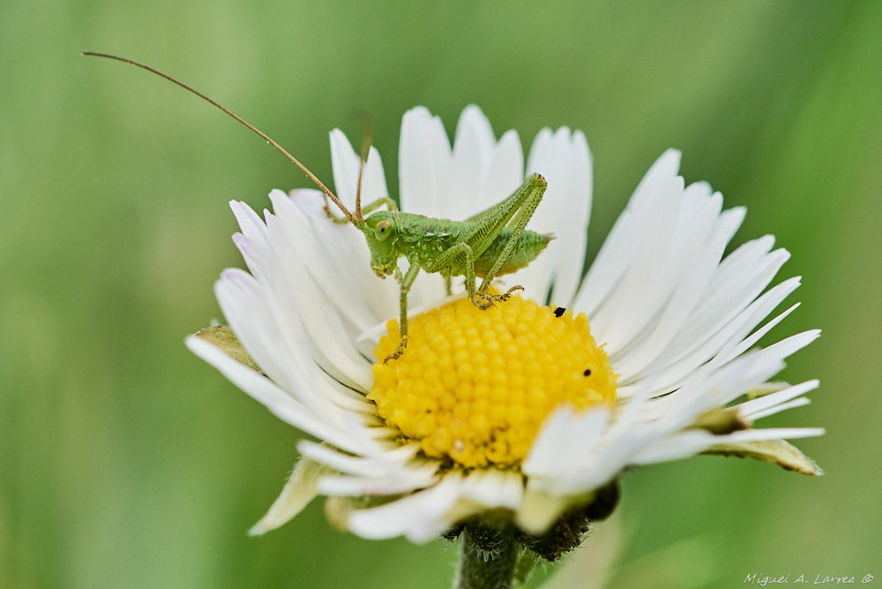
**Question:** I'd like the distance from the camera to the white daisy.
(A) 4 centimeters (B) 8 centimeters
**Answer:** A

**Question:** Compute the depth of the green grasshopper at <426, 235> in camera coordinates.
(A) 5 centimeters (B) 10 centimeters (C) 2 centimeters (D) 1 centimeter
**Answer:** A

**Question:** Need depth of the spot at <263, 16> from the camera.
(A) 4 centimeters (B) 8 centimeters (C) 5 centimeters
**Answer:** C

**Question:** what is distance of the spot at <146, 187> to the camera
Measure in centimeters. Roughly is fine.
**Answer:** 5 centimeters

